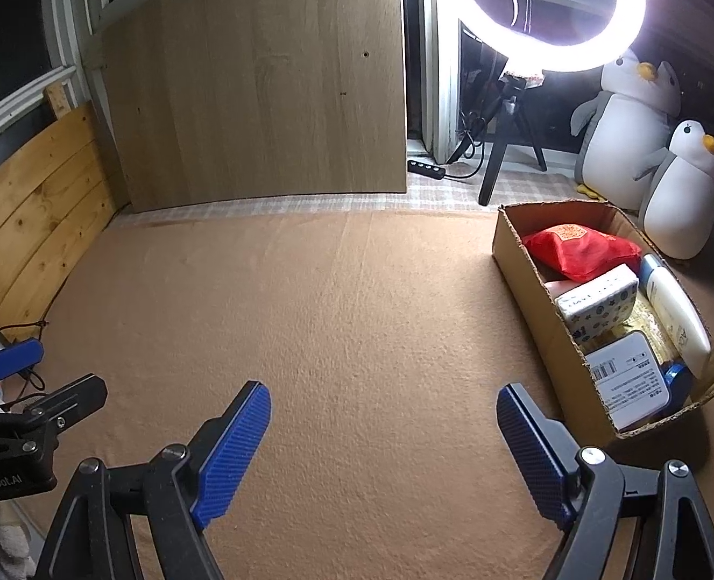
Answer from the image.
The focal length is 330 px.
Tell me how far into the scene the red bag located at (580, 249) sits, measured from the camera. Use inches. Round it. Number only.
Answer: 11
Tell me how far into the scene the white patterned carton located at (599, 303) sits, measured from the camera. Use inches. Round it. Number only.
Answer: 8
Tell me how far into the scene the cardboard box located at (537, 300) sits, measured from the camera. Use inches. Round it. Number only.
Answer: 10
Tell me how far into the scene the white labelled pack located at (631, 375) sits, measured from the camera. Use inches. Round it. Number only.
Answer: 7
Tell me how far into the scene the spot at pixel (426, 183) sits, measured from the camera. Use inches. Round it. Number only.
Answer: 19
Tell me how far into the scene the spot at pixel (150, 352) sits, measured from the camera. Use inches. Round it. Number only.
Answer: 13
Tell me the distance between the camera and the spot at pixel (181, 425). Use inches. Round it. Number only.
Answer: 10
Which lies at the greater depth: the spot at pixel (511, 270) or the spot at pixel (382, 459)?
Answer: spot at pixel (511, 270)
